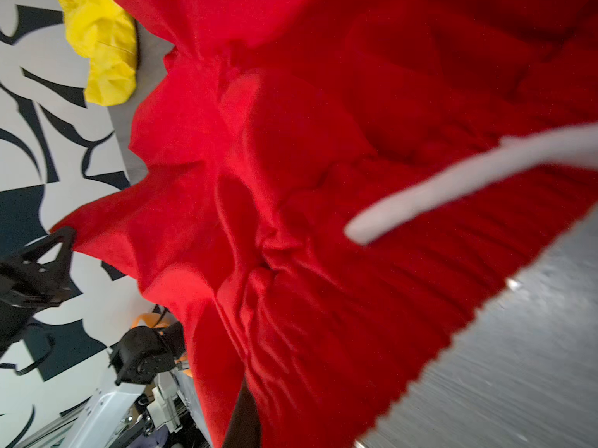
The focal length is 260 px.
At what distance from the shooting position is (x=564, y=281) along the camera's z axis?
0.420 ft

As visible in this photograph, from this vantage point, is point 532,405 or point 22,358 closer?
point 532,405

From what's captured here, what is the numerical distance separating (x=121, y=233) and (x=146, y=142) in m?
0.118

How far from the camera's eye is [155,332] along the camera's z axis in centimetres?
48.4

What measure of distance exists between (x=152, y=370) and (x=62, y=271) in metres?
0.219

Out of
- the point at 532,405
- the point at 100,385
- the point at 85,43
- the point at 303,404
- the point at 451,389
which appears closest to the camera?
the point at 303,404

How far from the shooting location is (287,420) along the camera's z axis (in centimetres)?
6.8

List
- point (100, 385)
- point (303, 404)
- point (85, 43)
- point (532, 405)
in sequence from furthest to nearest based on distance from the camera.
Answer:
point (100, 385) → point (85, 43) → point (532, 405) → point (303, 404)

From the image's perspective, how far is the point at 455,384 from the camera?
0.185 m

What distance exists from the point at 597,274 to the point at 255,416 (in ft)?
0.505

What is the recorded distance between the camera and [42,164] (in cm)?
54.9

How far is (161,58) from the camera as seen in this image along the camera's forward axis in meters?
0.348

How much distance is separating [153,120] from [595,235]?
400mm

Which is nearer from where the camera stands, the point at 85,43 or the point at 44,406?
the point at 85,43

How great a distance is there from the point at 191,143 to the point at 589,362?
1.190 ft

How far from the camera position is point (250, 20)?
0.182 m

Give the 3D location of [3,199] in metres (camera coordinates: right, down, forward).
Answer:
(-0.615, -0.049, 0.515)

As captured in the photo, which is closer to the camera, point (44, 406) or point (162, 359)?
point (162, 359)

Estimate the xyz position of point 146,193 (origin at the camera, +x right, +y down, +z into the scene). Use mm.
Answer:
(-208, -39, 348)

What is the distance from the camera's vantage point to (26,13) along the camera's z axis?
49.9 centimetres

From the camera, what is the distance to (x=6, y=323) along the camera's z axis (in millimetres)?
310

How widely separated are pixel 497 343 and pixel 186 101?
0.340 m

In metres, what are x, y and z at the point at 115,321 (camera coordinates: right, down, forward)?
(-0.510, 0.252, 0.703)
